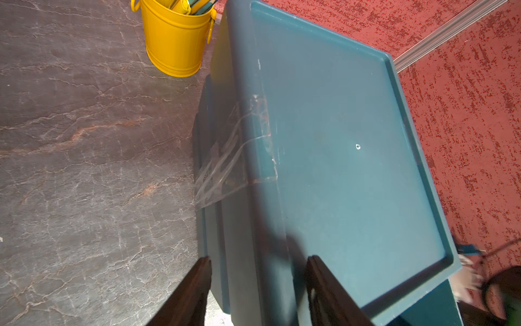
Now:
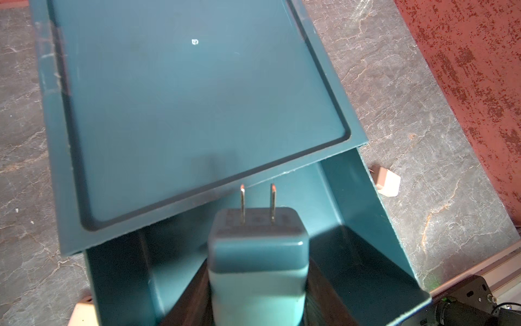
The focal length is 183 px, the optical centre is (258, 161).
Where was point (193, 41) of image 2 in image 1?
[357, 145]
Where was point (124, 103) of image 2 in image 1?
[321, 201]
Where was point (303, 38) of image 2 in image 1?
[417, 164]
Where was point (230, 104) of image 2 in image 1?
[384, 215]
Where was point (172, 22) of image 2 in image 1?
[345, 125]
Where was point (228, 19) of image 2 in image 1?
[377, 134]
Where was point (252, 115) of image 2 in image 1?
[397, 229]
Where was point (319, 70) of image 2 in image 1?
[428, 195]
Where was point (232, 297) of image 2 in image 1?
out of view
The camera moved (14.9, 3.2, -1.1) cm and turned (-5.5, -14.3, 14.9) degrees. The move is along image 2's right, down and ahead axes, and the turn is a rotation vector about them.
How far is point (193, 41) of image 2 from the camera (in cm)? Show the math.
Same point in image 1: (357, 145)
Lens distortion: small, but non-square pixels can throw off triangulation
Estimated depth ~ 12.8 cm
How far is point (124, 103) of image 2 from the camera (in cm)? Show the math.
Same point in image 1: (321, 201)
Lens distortion: small
Corrected for the turn = (321, 201) rotated by (5.5, 14.3, -14.9) degrees = (384, 161)
Shift in x = 384 - 124 = 260 px
Pixels from centre = 384 - 258 = 126 px
Depth = (focal length * move right - pixels from centre * move ahead) / shift = (183 * 14.9 - 126 * (-1.1)) / 260 = (2726.7 - (-138.6)) / 260 = 2865.3 / 260 = 11.0 cm
